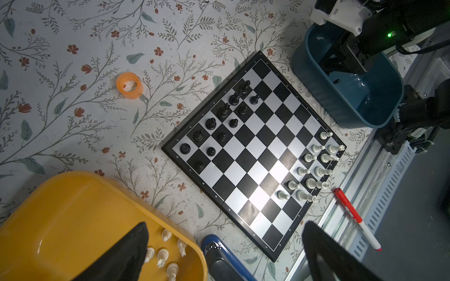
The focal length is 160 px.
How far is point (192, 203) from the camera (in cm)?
28.7
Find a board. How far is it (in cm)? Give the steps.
Pixel: (253, 164)
Edges: (217, 204), (312, 110)
Size in the image = sqrt((312 - 217)**2 + (204 - 110)**2) = 134 px
Real size ~ 27.7 cm
Distance = focal length * real size / size in the image = 160 * 27.7 / 134 = 33.1 cm
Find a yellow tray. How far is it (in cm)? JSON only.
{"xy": [80, 212], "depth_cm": 24.7}
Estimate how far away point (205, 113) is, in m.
0.299
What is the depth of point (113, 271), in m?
0.066
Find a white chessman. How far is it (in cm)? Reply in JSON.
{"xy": [333, 148], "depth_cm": 34.1}
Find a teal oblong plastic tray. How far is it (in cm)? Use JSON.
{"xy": [361, 101], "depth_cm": 40.2}
